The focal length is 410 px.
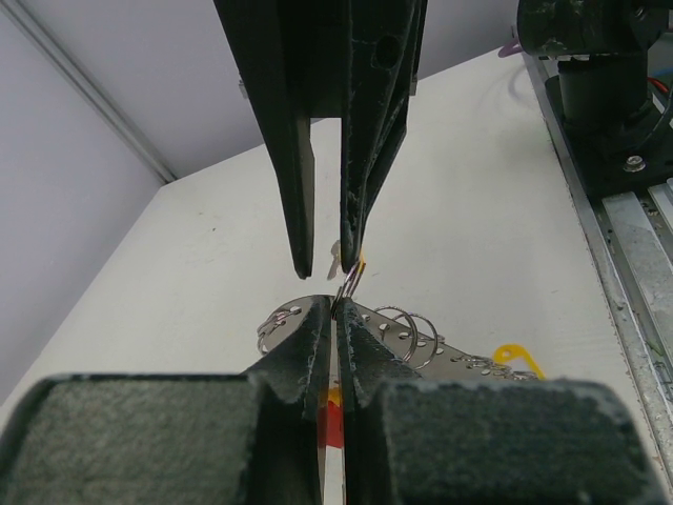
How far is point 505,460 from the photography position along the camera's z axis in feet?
0.099

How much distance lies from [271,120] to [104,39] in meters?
0.767

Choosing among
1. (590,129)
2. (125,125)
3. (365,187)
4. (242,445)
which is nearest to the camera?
(242,445)

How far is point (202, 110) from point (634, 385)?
777mm

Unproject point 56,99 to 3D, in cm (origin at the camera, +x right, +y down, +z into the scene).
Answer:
(-49.8, -27.9, 72.3)

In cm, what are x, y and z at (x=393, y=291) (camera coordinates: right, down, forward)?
(4.8, 3.0, 35.2)

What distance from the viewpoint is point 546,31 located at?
0.303 metres

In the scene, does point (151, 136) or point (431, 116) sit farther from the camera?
point (151, 136)

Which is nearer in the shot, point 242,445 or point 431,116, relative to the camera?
point 242,445

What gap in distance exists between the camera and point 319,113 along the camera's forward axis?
15.9 centimetres

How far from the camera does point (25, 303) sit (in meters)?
0.612

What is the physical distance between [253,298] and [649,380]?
338mm

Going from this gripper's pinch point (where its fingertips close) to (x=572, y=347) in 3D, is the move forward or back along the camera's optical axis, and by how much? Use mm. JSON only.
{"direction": "forward", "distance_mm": 101}

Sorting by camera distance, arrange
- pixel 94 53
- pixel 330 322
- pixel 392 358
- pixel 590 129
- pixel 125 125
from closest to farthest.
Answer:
pixel 392 358 → pixel 330 322 → pixel 590 129 → pixel 94 53 → pixel 125 125

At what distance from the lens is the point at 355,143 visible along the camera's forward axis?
0.136 m

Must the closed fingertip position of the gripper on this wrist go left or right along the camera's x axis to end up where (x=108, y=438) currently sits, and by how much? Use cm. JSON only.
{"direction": "left", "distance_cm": 1.8}

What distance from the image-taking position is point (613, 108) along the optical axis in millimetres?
332

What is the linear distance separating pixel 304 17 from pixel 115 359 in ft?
1.570

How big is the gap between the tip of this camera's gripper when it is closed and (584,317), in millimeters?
192

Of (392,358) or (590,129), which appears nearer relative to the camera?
(392,358)

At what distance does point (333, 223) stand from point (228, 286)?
0.142 meters

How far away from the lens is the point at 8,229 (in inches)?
24.18

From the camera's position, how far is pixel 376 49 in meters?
0.125

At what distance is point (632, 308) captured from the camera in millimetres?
251

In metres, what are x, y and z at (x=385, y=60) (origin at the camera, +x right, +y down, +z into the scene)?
(0.015, -0.061, 0.127)

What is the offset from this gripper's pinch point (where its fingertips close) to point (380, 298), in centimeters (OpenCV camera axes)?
(3.7, 1.8, 20.4)

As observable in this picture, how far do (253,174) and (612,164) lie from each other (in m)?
0.496
